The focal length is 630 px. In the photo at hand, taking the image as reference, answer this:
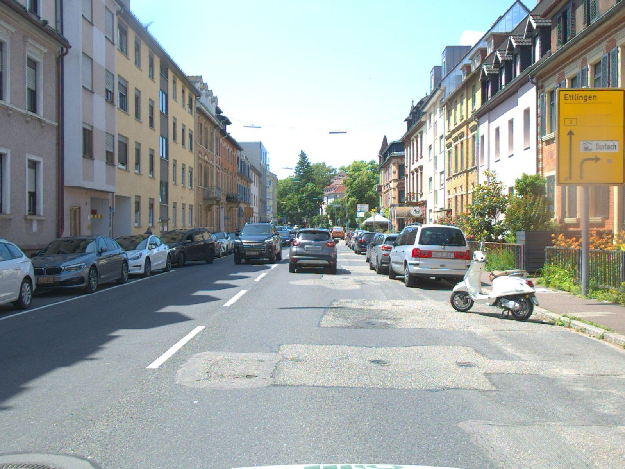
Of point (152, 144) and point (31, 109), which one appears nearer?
point (31, 109)

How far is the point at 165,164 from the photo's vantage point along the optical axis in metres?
40.9

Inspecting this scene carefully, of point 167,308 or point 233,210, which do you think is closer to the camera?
point 167,308

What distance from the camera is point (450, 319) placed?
11.3m

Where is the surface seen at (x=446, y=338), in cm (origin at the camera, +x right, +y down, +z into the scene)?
(196, 146, 924)

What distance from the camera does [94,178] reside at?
86.3 ft

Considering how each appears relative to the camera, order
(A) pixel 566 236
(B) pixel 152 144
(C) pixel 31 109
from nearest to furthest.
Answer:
1. (A) pixel 566 236
2. (C) pixel 31 109
3. (B) pixel 152 144

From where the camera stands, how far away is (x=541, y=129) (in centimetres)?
2567

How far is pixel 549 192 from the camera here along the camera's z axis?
24.9 metres

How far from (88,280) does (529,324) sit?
10834 millimetres

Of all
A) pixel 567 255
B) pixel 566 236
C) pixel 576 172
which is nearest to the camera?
pixel 576 172

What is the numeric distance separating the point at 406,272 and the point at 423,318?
7.09 metres

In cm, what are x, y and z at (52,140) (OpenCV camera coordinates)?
(-959, -331, 2333)

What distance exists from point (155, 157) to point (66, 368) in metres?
32.1

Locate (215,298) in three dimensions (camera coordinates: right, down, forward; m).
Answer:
(-2.26, 1.42, 14.73)

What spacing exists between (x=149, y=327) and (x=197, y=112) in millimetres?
42376

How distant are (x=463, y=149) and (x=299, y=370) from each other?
36131 millimetres

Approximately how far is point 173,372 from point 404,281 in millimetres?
14012

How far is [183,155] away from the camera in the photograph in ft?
152

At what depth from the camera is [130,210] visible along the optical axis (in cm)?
3326

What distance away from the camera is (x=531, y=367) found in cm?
730

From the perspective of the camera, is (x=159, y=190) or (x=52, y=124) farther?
(x=159, y=190)

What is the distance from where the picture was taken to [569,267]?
15777mm
